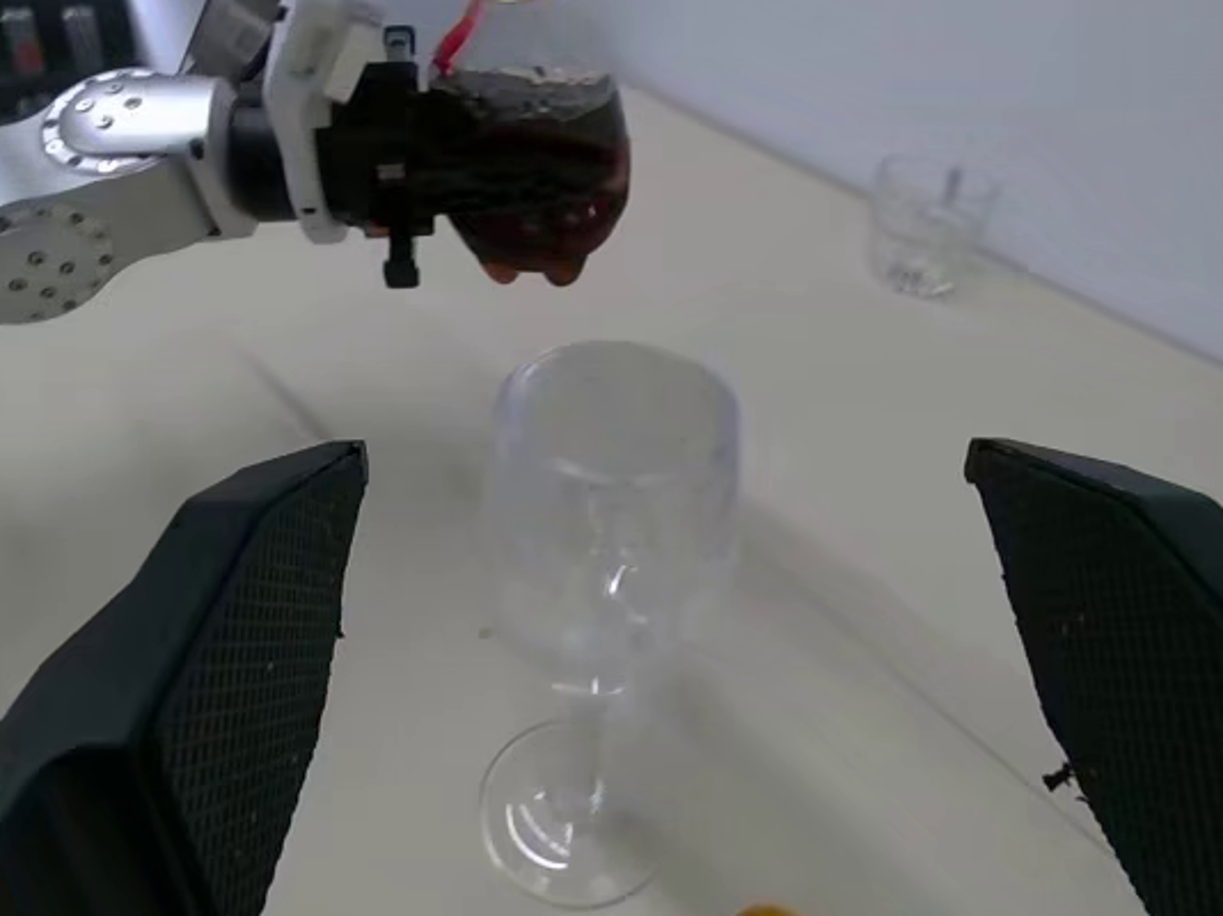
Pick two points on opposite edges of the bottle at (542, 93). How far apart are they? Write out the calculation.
Actual span ≈ 5.4 cm
Edge pixels: (465, 106), (614, 81)
Span in the image = √((614 − 465)² + (106 − 81)²) = 151 px
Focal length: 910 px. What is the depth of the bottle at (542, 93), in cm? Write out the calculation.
Depth = focal length × actual span / span in the image = 910 × 5.4 / 151 = 32.5 cm
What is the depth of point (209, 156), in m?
0.315
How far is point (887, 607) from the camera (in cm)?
40.1
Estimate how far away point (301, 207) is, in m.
0.319
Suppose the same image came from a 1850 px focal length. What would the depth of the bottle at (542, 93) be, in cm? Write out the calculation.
Depth = focal length × actual span / span in the image = 1850 × 5.4 / 151 = 66.2 cm
